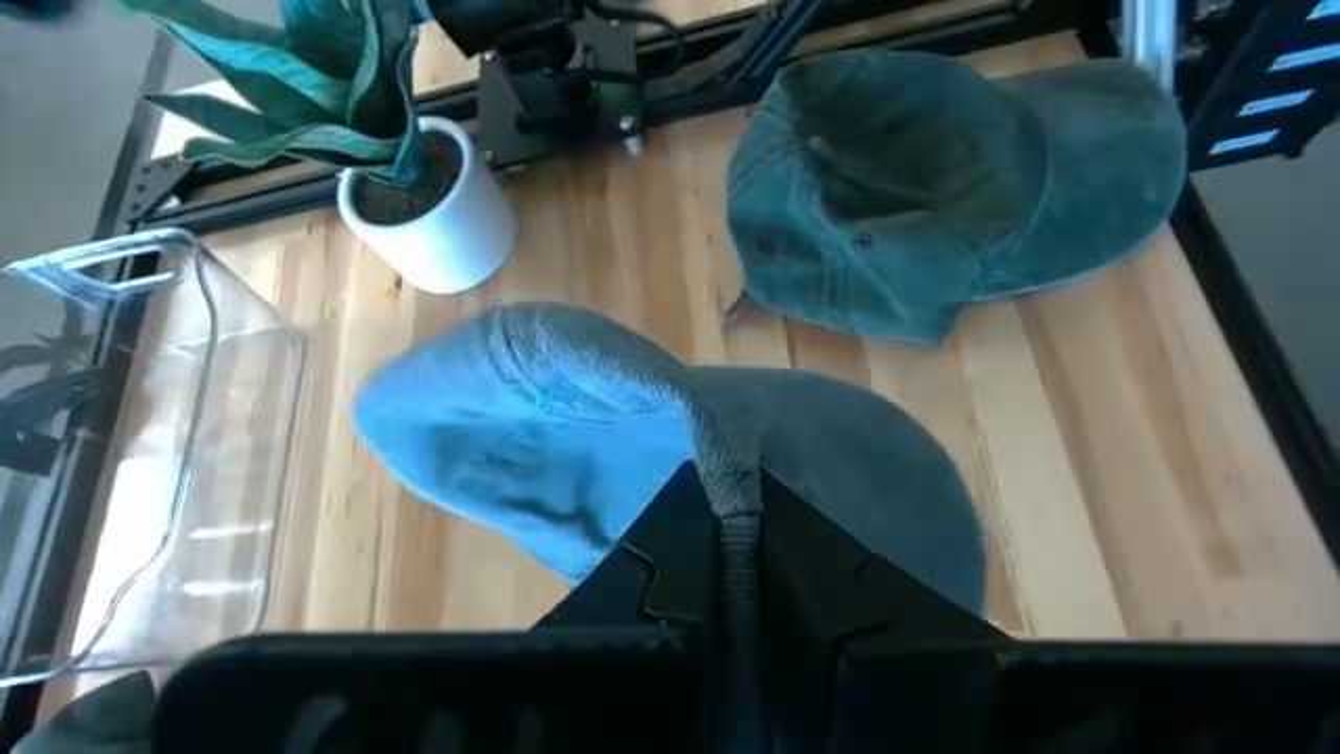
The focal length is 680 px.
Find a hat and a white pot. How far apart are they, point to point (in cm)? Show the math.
Hat: at (566, 428), depth ≈ 12.4 cm
White pot: at (430, 210), depth ≈ 43.4 cm
Gap in the image plane ≈ 18.2 cm
Depth gap = 43.4 - 12.4 = 31.0 cm
Total distance = sqrt(gap in the image plane^2 + depth gap^2) = sqrt(18.2^2 + 31.0^2) = 35.9 cm
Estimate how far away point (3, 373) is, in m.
0.52
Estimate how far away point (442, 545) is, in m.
0.42
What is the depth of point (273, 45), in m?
0.33
